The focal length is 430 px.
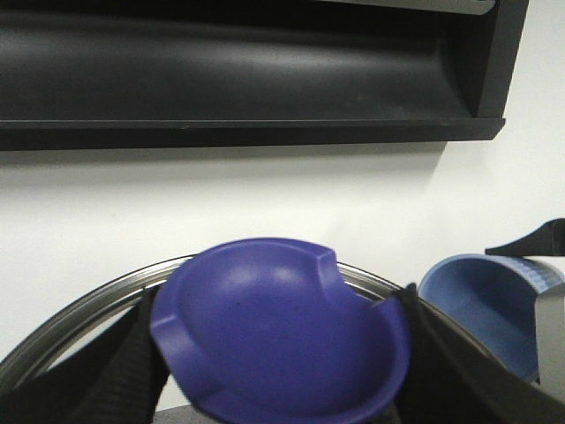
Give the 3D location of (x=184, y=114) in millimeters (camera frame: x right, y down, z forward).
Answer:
(-80, -65, 353)

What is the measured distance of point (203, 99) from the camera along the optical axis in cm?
36.2

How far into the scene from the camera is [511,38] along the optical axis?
16.36 inches

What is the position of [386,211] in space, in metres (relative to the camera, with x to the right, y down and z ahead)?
(0.122, 0.020, 0.515)

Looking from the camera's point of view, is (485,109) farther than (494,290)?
Yes

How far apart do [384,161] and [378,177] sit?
0.067ft

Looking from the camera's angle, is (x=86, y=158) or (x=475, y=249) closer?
(x=86, y=158)

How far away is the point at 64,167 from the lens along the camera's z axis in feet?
1.26

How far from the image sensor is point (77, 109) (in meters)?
0.33

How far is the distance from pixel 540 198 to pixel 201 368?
61.7 cm

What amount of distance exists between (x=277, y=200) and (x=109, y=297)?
266 mm

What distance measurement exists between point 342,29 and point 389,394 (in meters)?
0.39

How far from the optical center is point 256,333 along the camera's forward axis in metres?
0.10

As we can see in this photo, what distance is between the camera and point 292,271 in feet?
0.37

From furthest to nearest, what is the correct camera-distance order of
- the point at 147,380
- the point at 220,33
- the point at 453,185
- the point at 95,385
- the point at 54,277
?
the point at 453,185 > the point at 54,277 > the point at 220,33 > the point at 147,380 > the point at 95,385

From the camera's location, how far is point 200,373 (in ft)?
0.28

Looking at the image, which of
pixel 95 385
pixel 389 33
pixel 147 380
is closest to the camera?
pixel 95 385

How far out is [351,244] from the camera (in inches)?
20.05

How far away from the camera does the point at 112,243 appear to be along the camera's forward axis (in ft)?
1.36

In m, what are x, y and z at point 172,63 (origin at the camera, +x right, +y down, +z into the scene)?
(-0.091, -0.108, 0.359)

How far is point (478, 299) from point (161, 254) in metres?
0.29

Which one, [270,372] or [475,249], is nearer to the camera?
[270,372]

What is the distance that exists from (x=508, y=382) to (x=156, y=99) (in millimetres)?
329
